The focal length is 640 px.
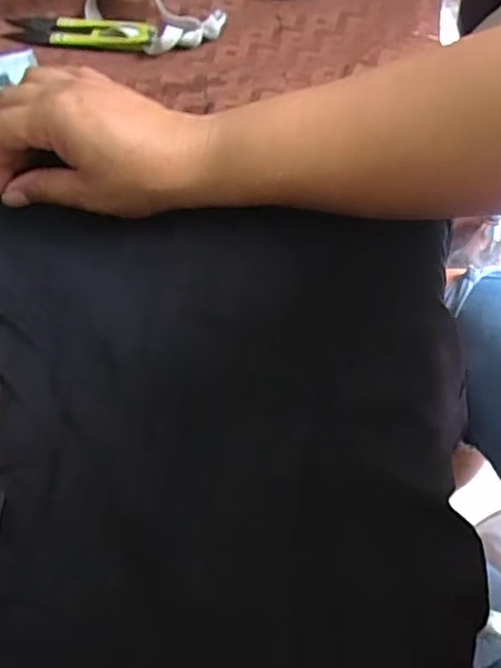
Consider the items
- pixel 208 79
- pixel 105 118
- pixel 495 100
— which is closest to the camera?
pixel 495 100

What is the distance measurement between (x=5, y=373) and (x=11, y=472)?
52 mm

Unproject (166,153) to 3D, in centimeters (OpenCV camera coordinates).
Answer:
(-4.2, -9.0, 32.2)

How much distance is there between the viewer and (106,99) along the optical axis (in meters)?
0.331

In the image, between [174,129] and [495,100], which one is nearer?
[495,100]

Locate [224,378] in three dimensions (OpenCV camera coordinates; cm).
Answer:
(-1.3, 2.2, 32.3)

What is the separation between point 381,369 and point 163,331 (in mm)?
114

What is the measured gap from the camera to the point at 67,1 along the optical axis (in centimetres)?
43.5

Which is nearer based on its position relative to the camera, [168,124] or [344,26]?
[168,124]

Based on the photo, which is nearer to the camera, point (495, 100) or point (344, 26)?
point (495, 100)

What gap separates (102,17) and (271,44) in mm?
115

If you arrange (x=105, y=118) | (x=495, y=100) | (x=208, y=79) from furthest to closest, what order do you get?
(x=208, y=79) → (x=105, y=118) → (x=495, y=100)

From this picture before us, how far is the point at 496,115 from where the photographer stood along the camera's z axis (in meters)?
0.290

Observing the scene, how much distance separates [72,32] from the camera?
0.424 meters

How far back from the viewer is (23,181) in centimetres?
35.6

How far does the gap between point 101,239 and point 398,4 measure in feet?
0.852

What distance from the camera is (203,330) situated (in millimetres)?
331

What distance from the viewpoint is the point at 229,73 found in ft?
1.318

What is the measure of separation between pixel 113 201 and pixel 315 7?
8.32 inches

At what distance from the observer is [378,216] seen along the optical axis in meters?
0.339

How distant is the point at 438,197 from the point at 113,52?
238 millimetres

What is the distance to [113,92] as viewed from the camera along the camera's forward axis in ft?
1.113

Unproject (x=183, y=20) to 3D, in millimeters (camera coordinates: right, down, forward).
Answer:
(-43, -202, 414)
